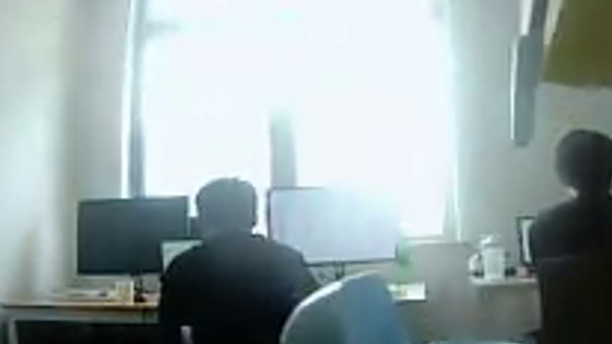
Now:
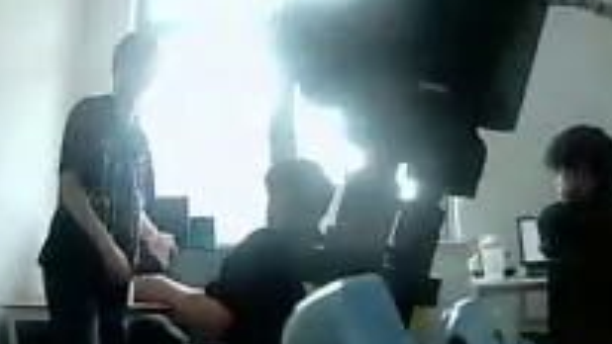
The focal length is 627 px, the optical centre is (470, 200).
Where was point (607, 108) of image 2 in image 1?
[606, 110]
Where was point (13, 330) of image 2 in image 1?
[13, 330]
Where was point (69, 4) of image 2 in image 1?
[70, 5]
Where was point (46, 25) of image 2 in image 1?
[46, 25]
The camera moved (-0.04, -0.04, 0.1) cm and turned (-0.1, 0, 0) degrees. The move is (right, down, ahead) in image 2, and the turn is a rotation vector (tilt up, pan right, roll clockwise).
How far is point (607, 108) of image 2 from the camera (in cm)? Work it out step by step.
Match in image 1: (606, 110)
Lens distortion: small
With the camera's turn undone = (606, 110) rotated by (0.1, 0, 0) degrees = (606, 109)
Parallax in x = 606 - 607 = -1 px, too small to triangulate
Depth by eye ≈ 292.7 cm
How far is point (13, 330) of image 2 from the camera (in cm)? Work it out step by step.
Match in image 1: (13, 330)
Lens distortion: too large to triangulate
Depth by eye ≈ 187.2 cm
